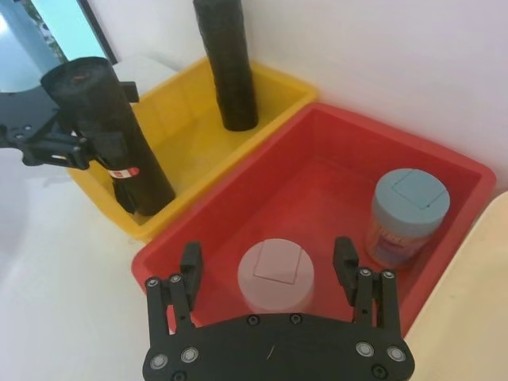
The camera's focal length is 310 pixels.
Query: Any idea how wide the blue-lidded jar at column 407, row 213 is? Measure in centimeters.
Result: About 4.6 cm.
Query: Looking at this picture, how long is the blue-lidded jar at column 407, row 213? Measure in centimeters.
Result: I make the blue-lidded jar at column 407, row 213 about 8.4 cm.
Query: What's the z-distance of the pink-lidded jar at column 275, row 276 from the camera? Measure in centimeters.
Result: The pink-lidded jar at column 275, row 276 sits about 19.7 cm away.
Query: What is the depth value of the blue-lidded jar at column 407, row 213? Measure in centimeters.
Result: 21.1 cm, roughly.
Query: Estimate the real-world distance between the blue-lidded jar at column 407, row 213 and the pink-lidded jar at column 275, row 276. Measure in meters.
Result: approx 0.100 m
